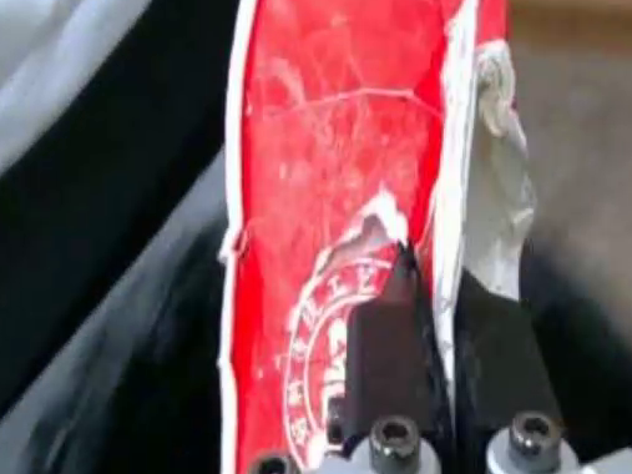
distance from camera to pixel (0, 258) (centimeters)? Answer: 51.0 centimeters.
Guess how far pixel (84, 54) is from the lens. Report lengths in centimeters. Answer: 51.4 centimeters.
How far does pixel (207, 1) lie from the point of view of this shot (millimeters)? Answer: 594 millimeters.
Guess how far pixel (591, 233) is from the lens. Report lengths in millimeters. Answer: 599 millimeters.
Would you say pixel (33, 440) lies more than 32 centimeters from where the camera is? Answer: Yes.
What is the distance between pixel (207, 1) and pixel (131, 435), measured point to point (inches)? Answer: 12.4 inches.
